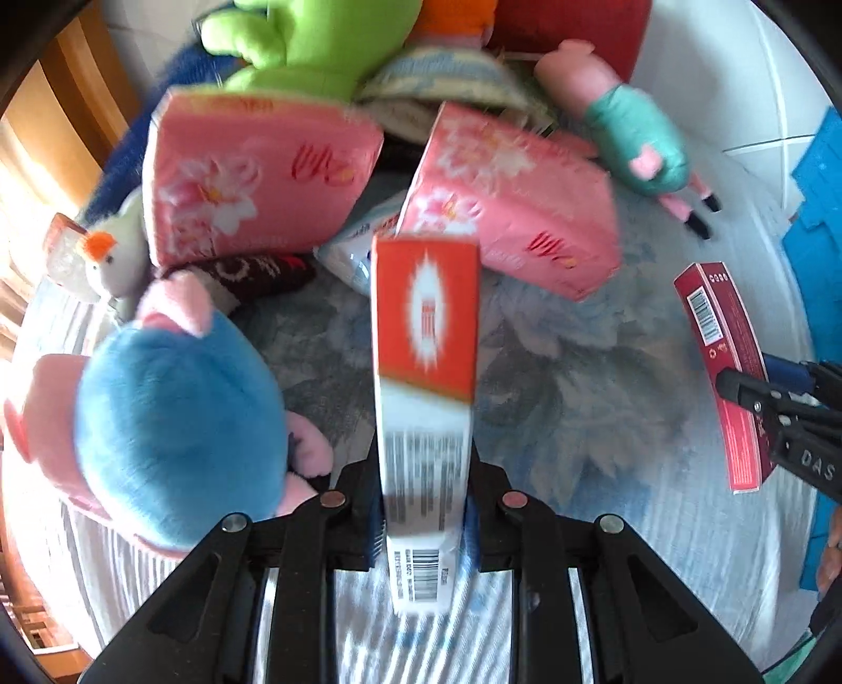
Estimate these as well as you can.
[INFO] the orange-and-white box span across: 2.2 cm.
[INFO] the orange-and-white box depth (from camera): 7.0 cm.
